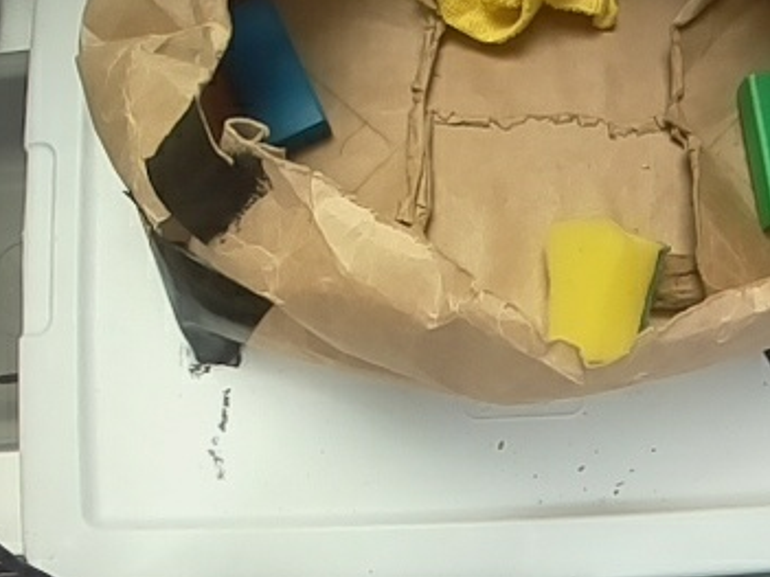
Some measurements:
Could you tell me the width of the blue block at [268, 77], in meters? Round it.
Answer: 0.03 meters.
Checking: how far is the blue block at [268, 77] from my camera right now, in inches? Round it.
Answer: 11 inches.
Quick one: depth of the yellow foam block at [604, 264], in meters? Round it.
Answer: 0.26 meters.
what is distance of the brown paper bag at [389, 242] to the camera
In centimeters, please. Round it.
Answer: 17 centimeters.
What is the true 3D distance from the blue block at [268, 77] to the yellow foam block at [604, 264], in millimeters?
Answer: 156 millimeters.
